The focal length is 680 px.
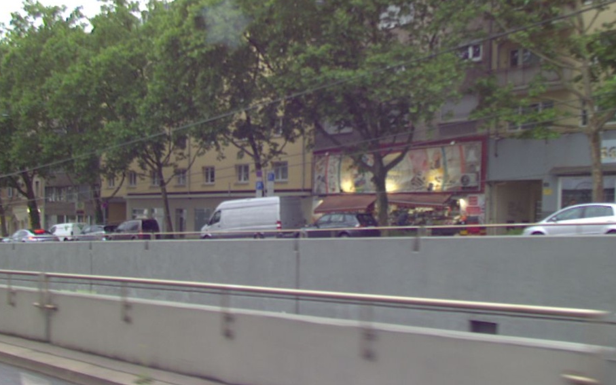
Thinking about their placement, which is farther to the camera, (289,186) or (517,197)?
(289,186)

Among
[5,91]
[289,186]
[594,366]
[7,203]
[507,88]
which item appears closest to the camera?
[594,366]

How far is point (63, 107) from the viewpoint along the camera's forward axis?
147 feet

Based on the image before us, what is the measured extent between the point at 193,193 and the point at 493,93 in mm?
29595

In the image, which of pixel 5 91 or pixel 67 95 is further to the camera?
pixel 5 91

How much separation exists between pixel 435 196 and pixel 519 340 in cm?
2482

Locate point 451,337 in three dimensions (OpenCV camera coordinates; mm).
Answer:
(2896, 2866, 13767)

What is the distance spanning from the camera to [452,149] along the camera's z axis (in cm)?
3688

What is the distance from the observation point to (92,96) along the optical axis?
1650 inches

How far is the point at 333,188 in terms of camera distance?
42745 mm

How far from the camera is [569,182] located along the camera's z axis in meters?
35.8

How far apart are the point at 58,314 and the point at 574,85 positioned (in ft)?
97.7

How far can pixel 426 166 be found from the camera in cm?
3801

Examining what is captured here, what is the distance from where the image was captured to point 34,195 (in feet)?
243

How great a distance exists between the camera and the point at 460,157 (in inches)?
1437

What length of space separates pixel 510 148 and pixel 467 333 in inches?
898

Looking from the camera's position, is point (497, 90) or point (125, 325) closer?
point (125, 325)

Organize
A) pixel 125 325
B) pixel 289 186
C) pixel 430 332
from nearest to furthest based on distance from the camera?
pixel 125 325 → pixel 430 332 → pixel 289 186

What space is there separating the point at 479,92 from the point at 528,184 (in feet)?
35.9

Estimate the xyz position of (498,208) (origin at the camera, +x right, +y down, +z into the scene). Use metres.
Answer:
(10.02, 0.89, 36.44)

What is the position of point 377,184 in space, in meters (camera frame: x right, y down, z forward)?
(3.41, -0.36, 34.10)

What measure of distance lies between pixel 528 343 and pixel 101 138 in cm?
3579

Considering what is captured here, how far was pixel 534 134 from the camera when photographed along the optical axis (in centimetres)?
2765
